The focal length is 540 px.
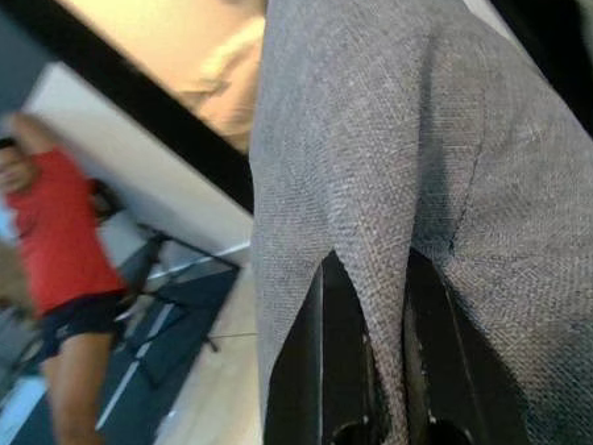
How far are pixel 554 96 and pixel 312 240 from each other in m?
0.073

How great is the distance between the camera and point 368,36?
0.115 metres

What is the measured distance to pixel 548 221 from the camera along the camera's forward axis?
0.353 ft

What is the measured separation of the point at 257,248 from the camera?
0.152 meters

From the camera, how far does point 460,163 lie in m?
0.111

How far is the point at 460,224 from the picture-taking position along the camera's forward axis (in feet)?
0.352

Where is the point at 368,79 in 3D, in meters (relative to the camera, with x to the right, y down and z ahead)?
(0.015, -0.029, 0.107)

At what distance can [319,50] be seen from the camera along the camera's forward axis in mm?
124

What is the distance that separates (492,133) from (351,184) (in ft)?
0.134

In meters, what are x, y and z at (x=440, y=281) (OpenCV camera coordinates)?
(0.024, 0.010, 0.087)

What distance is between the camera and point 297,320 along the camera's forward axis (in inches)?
3.26

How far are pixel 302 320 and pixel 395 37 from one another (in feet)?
0.219

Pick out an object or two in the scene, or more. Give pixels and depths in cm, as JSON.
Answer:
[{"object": "fabric", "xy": [367, 128], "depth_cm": 10.0}]

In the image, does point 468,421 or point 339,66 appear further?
point 339,66

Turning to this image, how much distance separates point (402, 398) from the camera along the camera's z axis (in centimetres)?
7.6

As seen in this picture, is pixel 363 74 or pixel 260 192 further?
pixel 260 192

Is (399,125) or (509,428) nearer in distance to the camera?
(509,428)
